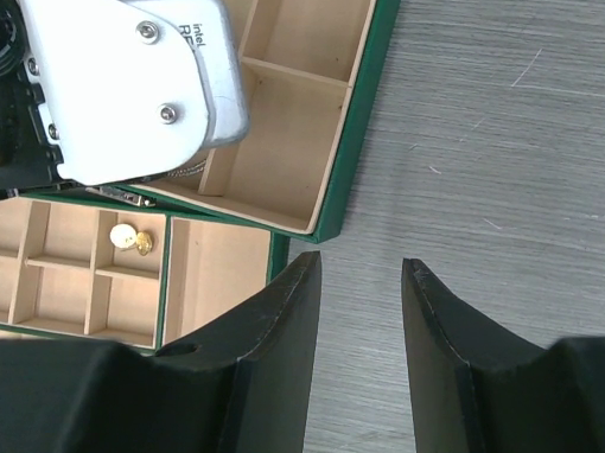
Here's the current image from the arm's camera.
The side-to-side move that centers the gripper on the box at (58, 279) is 8.0 in to the left.
The forward offset of the box at (58, 279) from the gripper's fingertips along the gripper's axis is 3.1 in.
